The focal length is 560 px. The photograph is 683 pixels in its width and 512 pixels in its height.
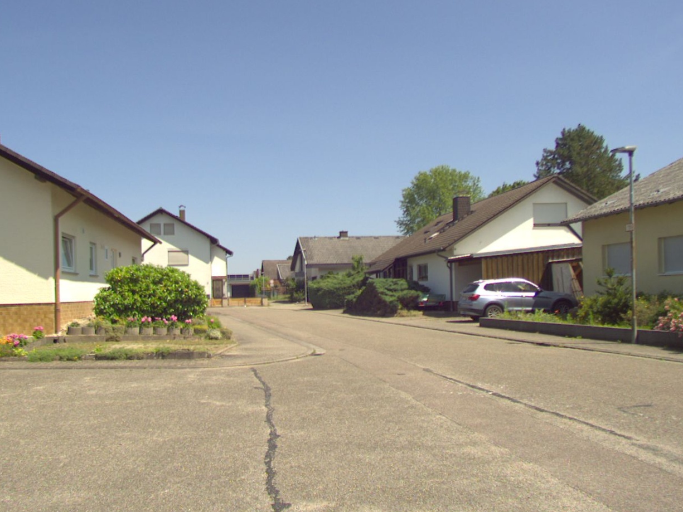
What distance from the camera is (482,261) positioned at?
87.6 feet

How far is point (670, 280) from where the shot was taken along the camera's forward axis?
1955cm

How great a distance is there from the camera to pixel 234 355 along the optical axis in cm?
1307

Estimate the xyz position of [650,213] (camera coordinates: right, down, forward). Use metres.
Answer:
(10.36, -1.37, 20.37)

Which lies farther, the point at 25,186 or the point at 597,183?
the point at 597,183

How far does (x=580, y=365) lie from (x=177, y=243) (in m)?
46.9

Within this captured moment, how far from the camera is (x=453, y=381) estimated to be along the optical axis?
30.7ft

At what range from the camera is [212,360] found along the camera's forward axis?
12.0 meters

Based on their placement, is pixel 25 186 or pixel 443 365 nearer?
pixel 443 365

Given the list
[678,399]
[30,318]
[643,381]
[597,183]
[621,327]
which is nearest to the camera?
[678,399]

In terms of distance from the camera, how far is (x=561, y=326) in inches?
677

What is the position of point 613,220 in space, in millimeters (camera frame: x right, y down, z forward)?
(10004, -1254, 22209)

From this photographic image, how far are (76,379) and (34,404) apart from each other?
6.14 m

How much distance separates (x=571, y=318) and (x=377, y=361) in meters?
11.4

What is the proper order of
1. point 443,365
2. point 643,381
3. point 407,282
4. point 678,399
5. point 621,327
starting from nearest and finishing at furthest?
point 678,399 → point 643,381 → point 443,365 → point 621,327 → point 407,282

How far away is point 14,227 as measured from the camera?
563 inches

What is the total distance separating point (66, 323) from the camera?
50.7 feet

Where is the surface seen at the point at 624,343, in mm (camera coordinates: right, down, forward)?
(6947, 2141, 14652)

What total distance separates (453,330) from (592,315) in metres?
4.55

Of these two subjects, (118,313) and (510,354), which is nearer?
(510,354)

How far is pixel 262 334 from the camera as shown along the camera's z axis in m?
19.9

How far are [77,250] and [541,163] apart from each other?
179ft

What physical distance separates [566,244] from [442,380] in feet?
77.6
